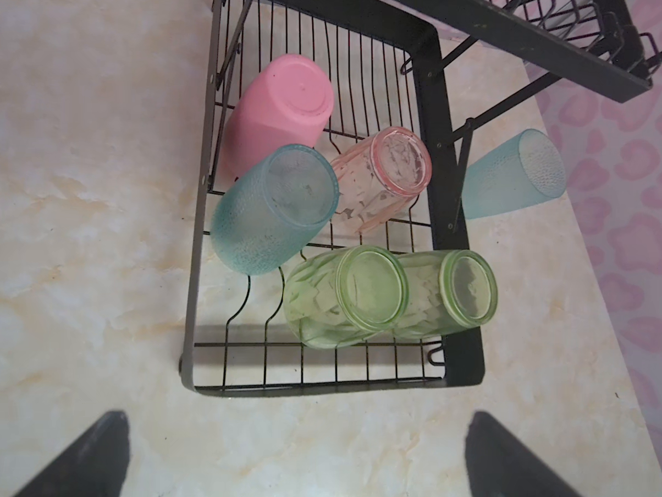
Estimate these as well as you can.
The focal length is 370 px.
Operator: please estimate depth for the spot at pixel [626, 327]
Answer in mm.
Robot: 677 millimeters
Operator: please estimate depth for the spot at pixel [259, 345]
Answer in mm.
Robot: 328 millimeters
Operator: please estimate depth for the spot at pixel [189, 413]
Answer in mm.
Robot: 309 millimeters
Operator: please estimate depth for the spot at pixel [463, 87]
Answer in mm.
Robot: 595 millimeters
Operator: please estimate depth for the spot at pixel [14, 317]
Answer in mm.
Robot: 261 millimeters
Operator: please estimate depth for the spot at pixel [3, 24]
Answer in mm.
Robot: 292 millimeters
